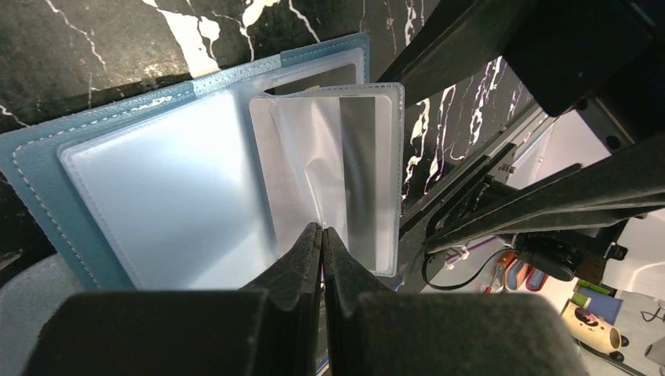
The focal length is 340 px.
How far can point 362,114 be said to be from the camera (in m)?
0.123

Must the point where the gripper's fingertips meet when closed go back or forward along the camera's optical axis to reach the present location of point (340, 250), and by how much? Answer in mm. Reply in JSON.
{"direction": "back", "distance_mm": 41}

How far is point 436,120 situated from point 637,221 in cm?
21.3

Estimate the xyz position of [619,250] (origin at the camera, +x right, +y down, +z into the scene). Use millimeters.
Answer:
(261, 53, 299)

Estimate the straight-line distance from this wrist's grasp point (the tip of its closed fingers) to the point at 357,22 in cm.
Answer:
10.7

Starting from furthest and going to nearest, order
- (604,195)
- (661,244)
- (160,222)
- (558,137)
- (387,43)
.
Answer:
1. (558,137)
2. (661,244)
3. (387,43)
4. (160,222)
5. (604,195)

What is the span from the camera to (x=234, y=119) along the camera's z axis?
13.4 cm

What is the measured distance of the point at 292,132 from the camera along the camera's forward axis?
0.129 m

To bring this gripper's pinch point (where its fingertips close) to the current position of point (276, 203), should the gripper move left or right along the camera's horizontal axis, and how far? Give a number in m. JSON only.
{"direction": "left", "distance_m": 0.020}

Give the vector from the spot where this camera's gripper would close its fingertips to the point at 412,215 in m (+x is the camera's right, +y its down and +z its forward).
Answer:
(0.083, 0.005, 0.170)

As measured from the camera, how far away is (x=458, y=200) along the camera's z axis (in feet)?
1.249

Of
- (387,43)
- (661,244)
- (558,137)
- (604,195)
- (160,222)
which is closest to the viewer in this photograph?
(604,195)

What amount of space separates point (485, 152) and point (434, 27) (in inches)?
12.12

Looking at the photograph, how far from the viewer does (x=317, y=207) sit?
0.141m

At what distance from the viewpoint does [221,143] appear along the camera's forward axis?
133mm

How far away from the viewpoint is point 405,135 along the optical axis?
0.249 meters

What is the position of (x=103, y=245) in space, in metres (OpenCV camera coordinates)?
(-0.076, 0.019, 0.115)

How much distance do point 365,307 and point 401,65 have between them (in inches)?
4.40

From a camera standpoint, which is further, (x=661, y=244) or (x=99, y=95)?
(x=661, y=244)

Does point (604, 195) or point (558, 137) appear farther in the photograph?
point (558, 137)

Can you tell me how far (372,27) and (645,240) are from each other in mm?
314

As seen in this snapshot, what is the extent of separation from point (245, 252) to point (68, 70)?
0.096m

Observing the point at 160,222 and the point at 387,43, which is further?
the point at 387,43

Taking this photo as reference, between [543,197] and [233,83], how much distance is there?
11.5 cm

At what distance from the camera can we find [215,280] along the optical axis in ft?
0.497

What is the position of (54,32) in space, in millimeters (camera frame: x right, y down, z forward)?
(-75, -44, 93)

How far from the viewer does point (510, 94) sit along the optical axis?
379 millimetres
